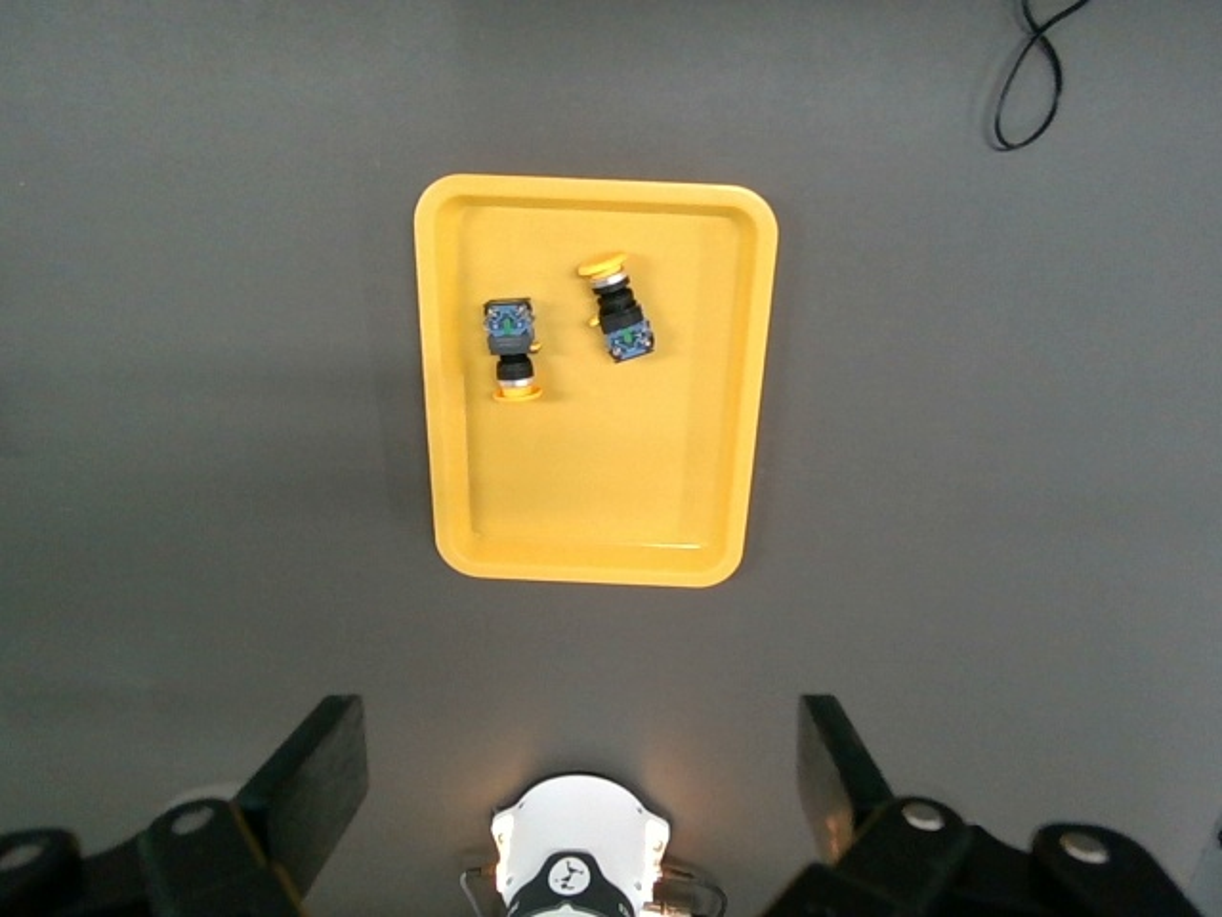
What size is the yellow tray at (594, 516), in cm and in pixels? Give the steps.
True span ≈ 33.5 cm
Edge pixels: (580, 580), (598, 180)
Span in pixels = √((598 - 580)² + (580 - 180)²) = 400 px
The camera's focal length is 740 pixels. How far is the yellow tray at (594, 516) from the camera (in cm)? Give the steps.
Depth = focal length · true span / span in pixels = 740 · 33.5 / 400 = 62.0 cm
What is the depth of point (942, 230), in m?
0.560
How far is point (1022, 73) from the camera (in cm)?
51.8
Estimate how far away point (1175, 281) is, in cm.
56.9
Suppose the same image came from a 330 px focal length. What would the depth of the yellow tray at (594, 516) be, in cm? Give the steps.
Depth = focal length · true span / span in pixels = 330 · 33.5 / 400 = 27.6 cm
